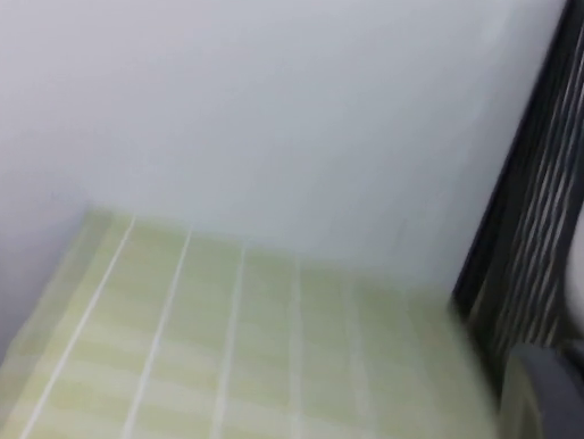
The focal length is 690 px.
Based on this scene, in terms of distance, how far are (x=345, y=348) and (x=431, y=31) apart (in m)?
0.26

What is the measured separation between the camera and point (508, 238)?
0.56m

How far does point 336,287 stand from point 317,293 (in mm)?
26

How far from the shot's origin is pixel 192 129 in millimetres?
584

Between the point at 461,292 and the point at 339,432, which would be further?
the point at 461,292

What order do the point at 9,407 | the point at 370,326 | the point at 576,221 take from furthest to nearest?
the point at 370,326 > the point at 576,221 > the point at 9,407

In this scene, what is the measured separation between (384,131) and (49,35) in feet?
0.92

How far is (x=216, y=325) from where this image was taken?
0.50 meters

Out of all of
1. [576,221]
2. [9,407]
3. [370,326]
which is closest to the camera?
[9,407]

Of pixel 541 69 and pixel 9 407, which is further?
pixel 541 69

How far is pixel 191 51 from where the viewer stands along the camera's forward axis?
1.825ft

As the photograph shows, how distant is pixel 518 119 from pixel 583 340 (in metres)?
0.22

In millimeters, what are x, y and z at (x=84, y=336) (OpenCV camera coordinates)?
(-133, 75, 446)

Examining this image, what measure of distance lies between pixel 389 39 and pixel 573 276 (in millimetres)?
234

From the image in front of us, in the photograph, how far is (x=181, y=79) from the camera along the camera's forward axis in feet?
1.85

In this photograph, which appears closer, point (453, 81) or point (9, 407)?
point (9, 407)

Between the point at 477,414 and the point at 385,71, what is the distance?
0.906 ft

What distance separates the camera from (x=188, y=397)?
42.2 centimetres

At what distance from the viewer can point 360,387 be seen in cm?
48.3

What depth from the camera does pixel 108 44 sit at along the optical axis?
551 mm

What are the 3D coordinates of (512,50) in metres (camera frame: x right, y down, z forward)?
(0.179, -0.137, 0.561)

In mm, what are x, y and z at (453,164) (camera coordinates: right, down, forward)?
(141, -48, 603)

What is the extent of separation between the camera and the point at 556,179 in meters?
0.50
